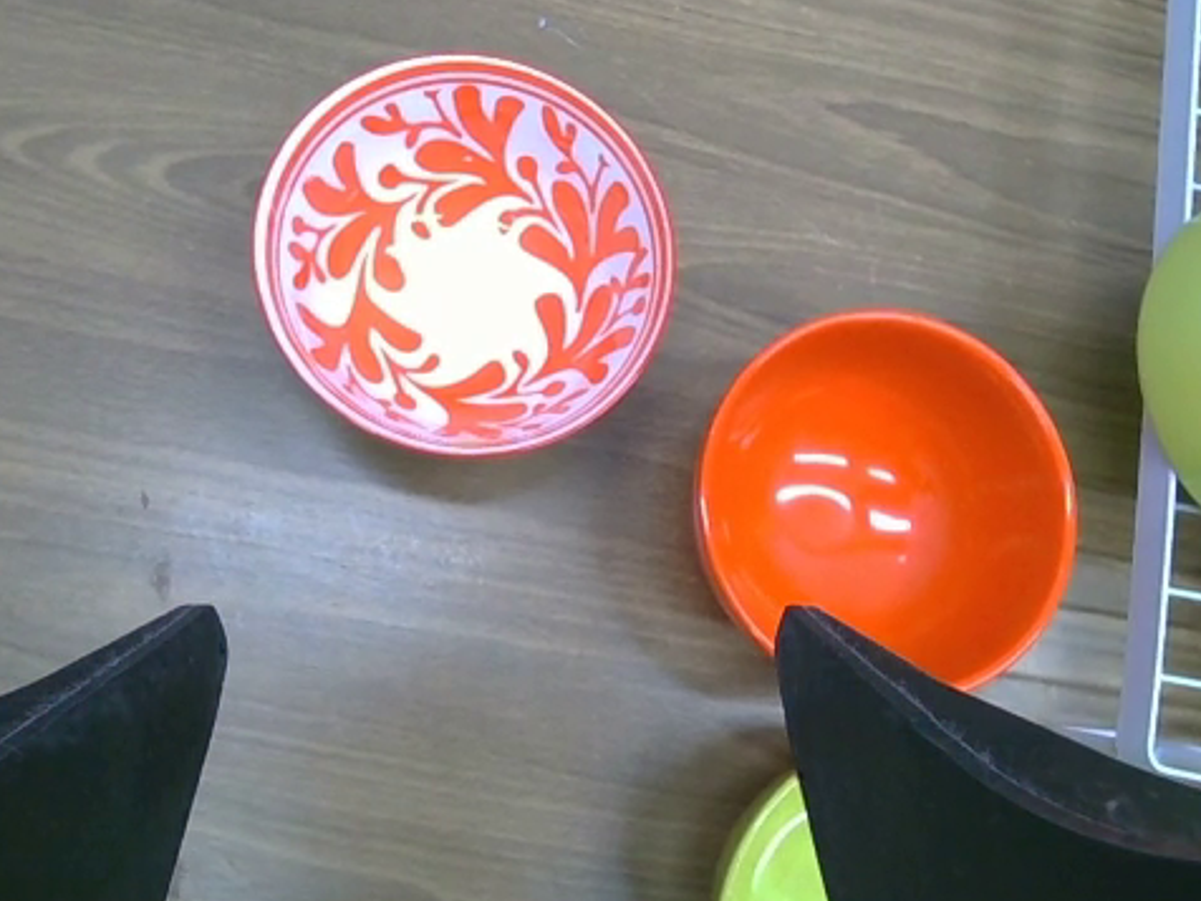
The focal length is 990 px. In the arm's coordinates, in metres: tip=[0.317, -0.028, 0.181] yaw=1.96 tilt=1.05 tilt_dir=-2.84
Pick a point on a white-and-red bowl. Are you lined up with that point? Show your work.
White-and-red bowl: at (465, 251)
Where the gripper would land if it went straight down: (442, 656)
Error right in the image: about 0.005 m
Error up in the image: about 0.126 m
Image right, in the arm's axes = (cos(yaw), sin(yaw)) = (cos(1.96), sin(1.96)) = (-0.379, 0.925)
Image up, in the arm's axes = (-sin(yaw), cos(yaw)) = (-0.925, -0.379)
Move = error right * image right + error up * image up = 0.005 * (-0.379, 0.925) + 0.126 * (-0.925, -0.379) = (-0.118, -0.043) m
Goal = tip + move = (0.317, -0.028) + (-0.118, -0.043) = (0.199, -0.071) m
Distance to move = sqrt((-0.118)^2 + (-0.043)^2) = 0.126 m
Lined up (within 0.02 m)? 0.126 >= 0.02, so no
